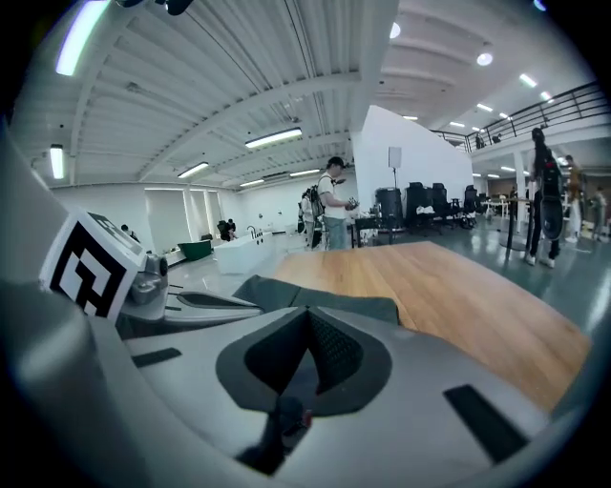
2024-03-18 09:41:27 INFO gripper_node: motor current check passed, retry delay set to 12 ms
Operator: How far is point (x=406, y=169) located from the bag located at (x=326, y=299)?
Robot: 14.0 ft
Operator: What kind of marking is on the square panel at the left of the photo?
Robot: It has a blocky black and white pattern, like a printed fiducial marker.
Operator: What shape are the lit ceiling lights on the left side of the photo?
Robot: Long, thin rectangles
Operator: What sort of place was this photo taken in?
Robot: A large, open indoor hall
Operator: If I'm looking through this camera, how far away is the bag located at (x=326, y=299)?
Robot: 1.1 ft
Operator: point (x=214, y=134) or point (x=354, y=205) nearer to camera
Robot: Point (x=354, y=205)
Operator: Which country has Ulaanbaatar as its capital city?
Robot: Mongolia
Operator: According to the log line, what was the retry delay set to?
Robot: 12 ms
